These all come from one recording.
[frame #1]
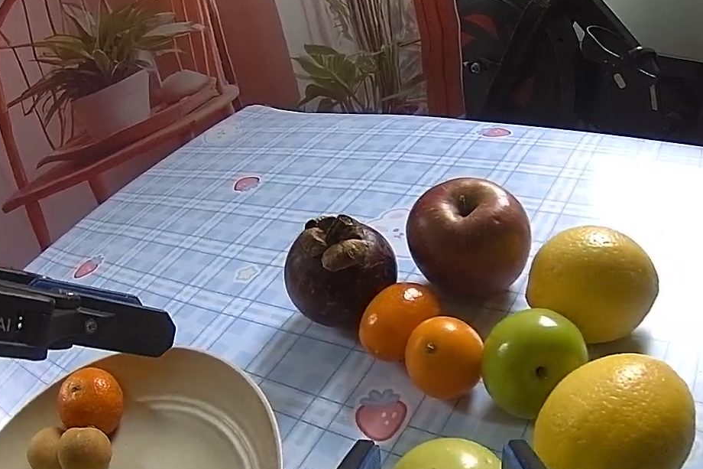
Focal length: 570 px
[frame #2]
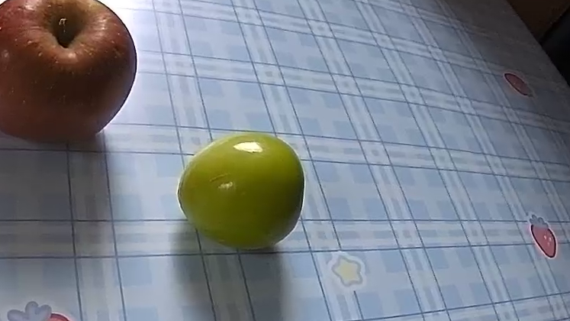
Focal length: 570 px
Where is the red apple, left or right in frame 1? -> Right.
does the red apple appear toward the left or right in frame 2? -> Left.
